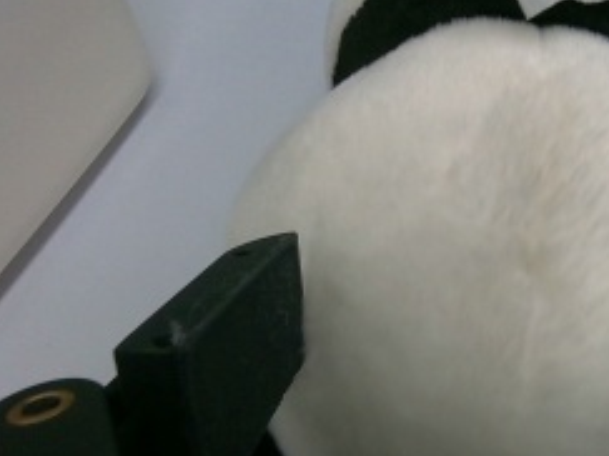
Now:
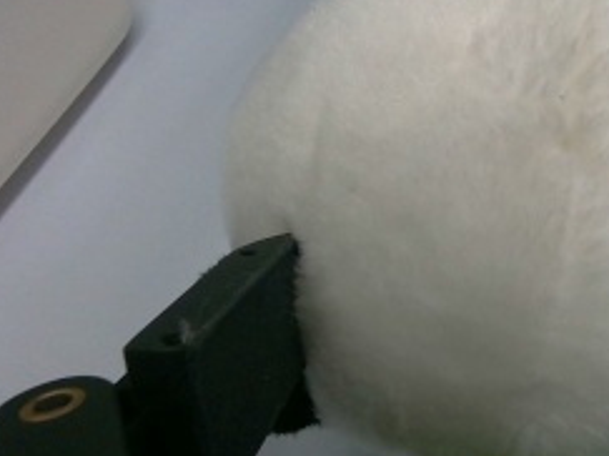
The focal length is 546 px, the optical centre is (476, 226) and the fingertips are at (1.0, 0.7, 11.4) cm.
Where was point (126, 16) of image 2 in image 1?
[145, 78]
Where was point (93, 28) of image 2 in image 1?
[116, 91]
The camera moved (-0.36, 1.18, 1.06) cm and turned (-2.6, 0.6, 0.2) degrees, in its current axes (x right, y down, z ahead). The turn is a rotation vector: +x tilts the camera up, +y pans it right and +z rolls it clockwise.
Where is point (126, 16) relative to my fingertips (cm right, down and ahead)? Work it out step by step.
Same point in image 1: (145, 78)
Lens distortion: small
Corrected for the turn = (145, 78) rotated by (2.6, -0.6, -0.2) degrees = (132, 51)
Shift in y = 51 - 16 = 35 px
Pixels from centre = 51 - 226 = -175 px
Depth = (focal length * move down - pixels from centre * move ahead) / shift = (546 * 1.18 - (-175) * 1.06) / 35 = (644.28 - (-185.5)) / 35 = 829.78 / 35 = 23.7 cm
Right of the camera ≈ -15.4 cm
Down from the camera ≈ -9.2 cm
Offset = (right, down, depth) - fingertips = (-15.4, -9.2, 23.7) - (1.0, 0.7, 11.4) = (-16.4, -9.9, 12.3) cm
Between the fingers? no
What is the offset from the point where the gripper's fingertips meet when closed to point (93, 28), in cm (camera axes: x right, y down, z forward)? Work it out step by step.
Same point in image 1: (116, 91)
Lens distortion: small
Corrected for the turn = (116, 91) rotated by (2.6, -0.6, -0.2) degrees = (103, 65)
Shift in y = 65 - 28 = 37 px
Pixels from centre = 65 - 226 = -161 px
Depth = (focal length * move down - pixels from centre * move ahead) / shift = (546 * 1.18 - (-161) * 1.06) / 37 = (644.28 - (-170.66)) / 37 = 814.94 / 37 = 22.0 cm
Right of the camera ≈ -15.6 cm
Down from the camera ≈ -8.1 cm
Offset = (right, down, depth) - fingertips = (-15.6, -8.1, 22.0) - (1.0, 0.7, 11.4) = (-16.6, -8.8, 10.6) cm
Between the fingers? no
